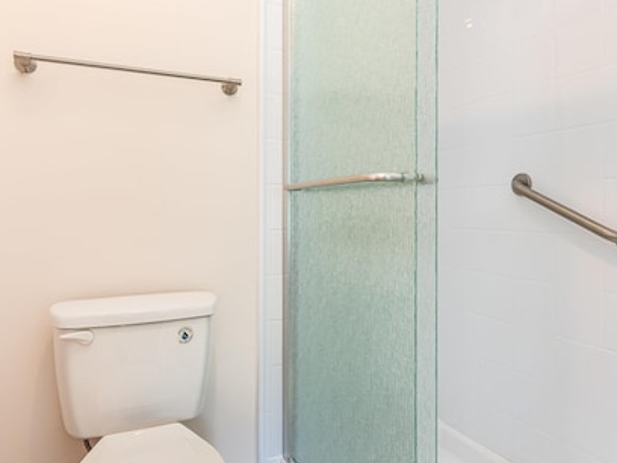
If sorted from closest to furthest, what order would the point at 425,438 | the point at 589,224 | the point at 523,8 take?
the point at 425,438 → the point at 589,224 → the point at 523,8

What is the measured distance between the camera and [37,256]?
133 cm

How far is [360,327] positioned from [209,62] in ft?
3.09

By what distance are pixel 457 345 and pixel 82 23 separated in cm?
160

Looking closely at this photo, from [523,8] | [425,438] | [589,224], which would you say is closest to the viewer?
[425,438]

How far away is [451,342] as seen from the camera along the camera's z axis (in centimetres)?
176

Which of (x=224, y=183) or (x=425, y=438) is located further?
(x=224, y=183)

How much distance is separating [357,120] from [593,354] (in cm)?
87

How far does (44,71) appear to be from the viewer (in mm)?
1318

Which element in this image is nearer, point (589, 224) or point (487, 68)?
point (589, 224)

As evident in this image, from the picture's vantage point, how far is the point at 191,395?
133cm

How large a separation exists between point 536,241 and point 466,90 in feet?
1.95

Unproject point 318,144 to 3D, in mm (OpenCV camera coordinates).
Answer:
(30, -251, 1364)

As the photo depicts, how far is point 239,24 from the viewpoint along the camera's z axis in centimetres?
152

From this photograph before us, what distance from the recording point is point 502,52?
1493 millimetres

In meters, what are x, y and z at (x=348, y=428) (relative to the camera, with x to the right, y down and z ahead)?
(0.10, 0.50, 1.21)

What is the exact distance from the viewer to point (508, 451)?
1505mm

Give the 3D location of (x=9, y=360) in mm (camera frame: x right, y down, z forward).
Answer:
(-809, 350, 1322)

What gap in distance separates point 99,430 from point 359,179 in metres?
0.93

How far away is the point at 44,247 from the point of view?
134cm

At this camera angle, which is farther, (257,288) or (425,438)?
(257,288)

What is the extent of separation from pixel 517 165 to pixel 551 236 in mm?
244

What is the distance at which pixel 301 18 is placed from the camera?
4.81 ft
